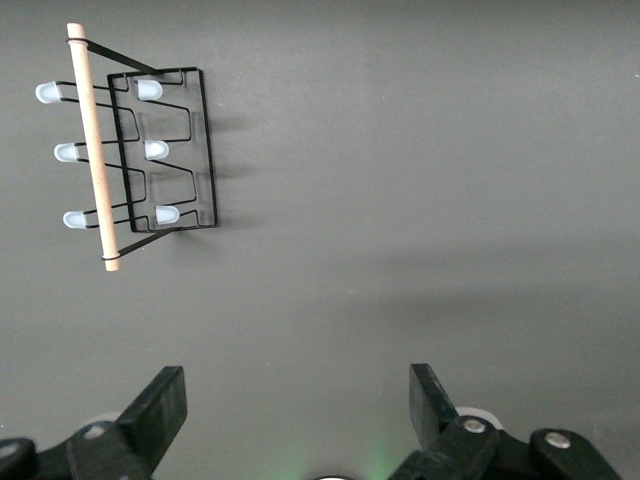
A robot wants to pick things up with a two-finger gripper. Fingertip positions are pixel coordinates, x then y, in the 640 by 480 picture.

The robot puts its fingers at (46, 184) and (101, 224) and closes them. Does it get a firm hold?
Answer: No

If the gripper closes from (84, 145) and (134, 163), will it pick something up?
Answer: Yes

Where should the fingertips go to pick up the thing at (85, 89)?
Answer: [[78, 121], [137, 161]]

